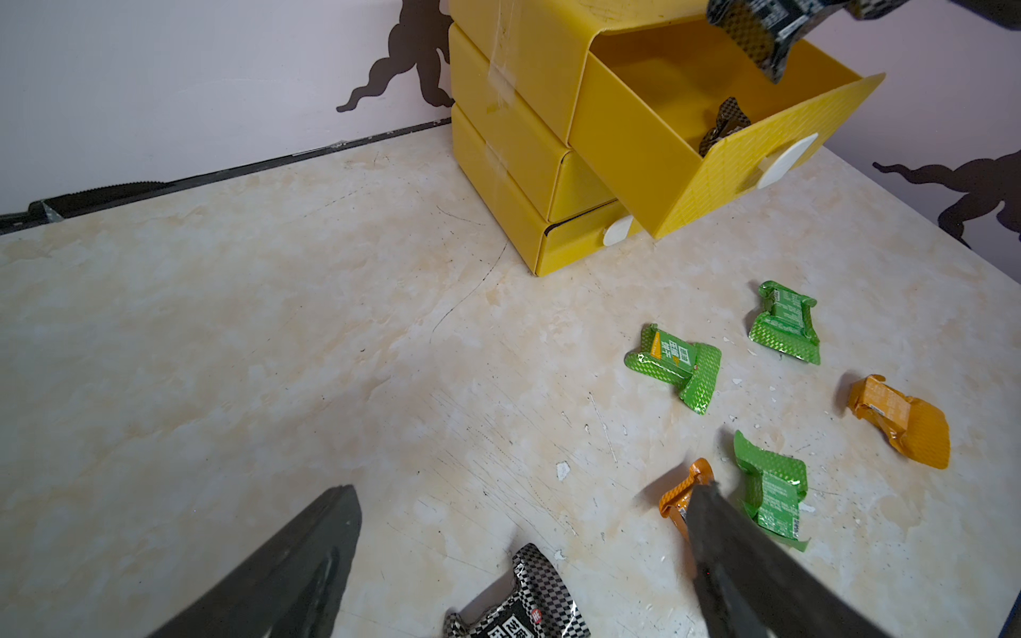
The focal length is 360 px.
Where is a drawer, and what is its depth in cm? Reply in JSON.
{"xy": [561, 187], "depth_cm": 28.9}
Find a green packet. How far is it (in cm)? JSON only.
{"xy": [678, 362], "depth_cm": 33.3}
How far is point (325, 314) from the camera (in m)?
0.338
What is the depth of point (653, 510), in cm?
28.5
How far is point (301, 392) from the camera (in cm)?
30.0
